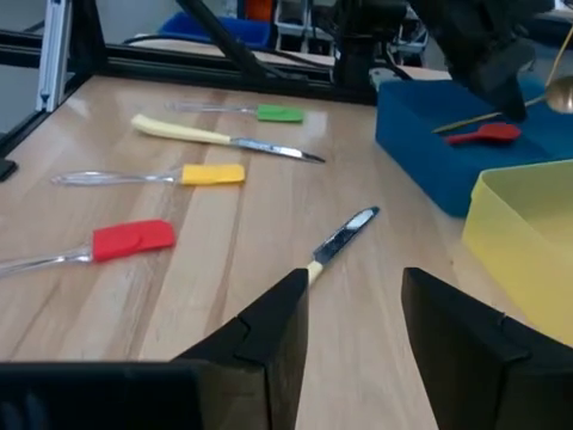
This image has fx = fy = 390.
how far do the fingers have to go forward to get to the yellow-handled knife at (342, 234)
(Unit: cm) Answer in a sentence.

To be level with the yellow-handled knife at (342, 234), the gripper must still advance 22.2cm.

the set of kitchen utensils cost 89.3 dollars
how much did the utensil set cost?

the utensil set cost 89.3 dollars.

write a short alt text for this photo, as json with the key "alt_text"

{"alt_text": "a robot gripper over a wooden table with knives, colorful spatulas and two bins"}

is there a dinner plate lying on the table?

no, there isn't one

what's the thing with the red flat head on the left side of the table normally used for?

it's a spatula, normally used for scraping, spreading or mixing food.

